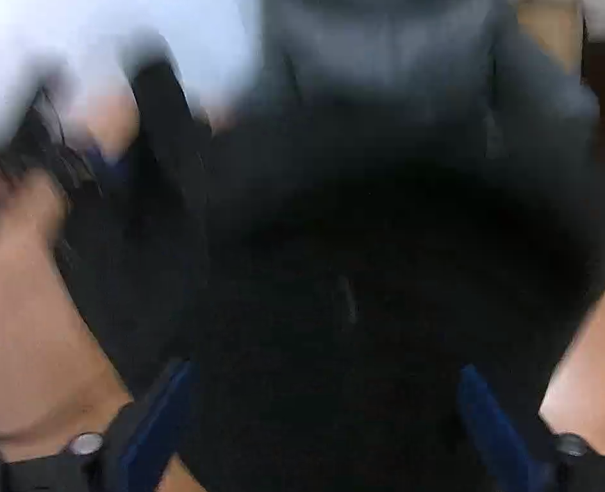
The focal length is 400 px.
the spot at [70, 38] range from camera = 73 cm
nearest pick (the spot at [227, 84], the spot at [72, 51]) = The spot at [72, 51]
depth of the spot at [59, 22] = 69 cm
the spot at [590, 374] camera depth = 23 cm
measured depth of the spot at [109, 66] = 84 cm
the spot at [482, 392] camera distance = 9 cm
